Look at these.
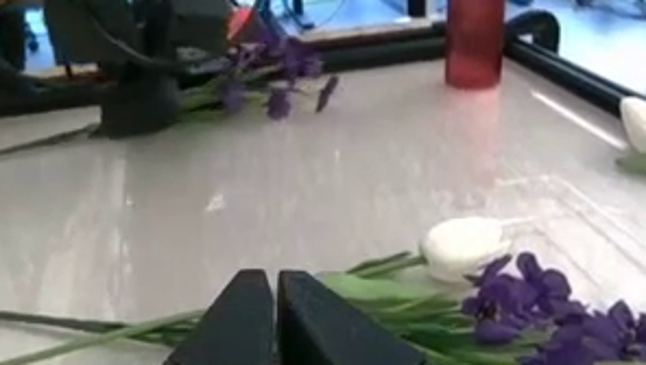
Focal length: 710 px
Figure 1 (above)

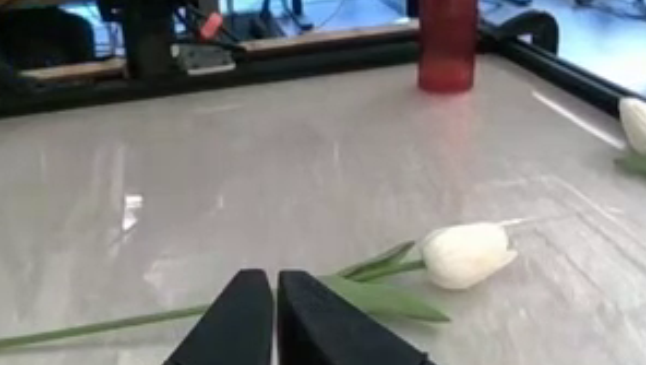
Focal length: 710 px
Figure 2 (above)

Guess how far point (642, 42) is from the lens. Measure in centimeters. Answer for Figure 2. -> 372.3 centimetres
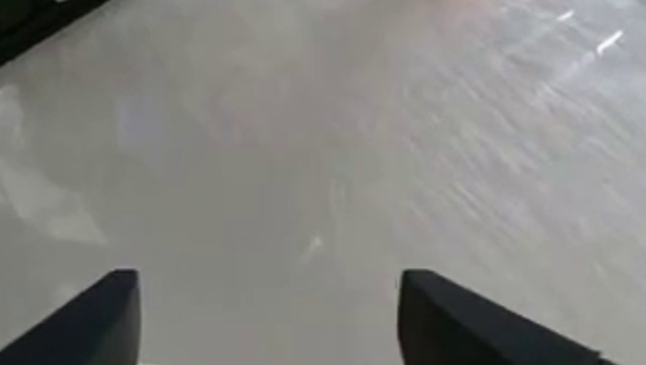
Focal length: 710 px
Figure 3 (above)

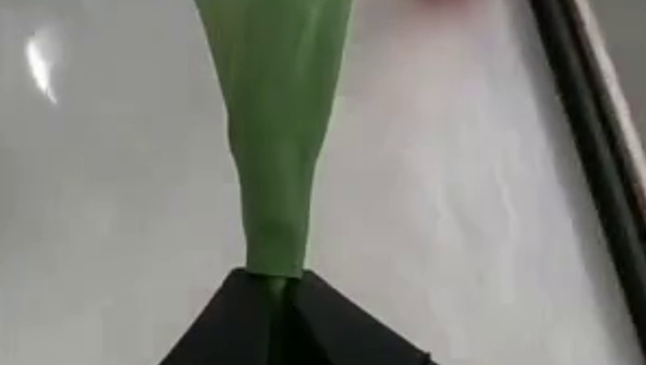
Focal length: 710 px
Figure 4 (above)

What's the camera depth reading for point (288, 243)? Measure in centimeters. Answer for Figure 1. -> 44.7 centimetres
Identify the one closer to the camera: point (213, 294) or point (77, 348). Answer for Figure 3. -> point (77, 348)
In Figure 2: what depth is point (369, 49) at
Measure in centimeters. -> 78.0 centimetres
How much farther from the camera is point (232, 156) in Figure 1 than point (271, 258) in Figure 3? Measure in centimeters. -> 21.3 centimetres
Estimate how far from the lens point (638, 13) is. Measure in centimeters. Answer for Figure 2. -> 418.2 centimetres
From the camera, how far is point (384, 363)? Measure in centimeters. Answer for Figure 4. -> 7.5 centimetres
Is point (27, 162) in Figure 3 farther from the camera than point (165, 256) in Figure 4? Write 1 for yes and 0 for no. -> 1
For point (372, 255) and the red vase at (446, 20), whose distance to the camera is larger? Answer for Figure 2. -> the red vase at (446, 20)
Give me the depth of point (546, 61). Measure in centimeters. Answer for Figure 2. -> 71.0 centimetres
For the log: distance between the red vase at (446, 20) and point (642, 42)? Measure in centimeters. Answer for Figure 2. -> 342.3 centimetres
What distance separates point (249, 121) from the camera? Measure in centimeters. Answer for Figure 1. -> 65.2 centimetres
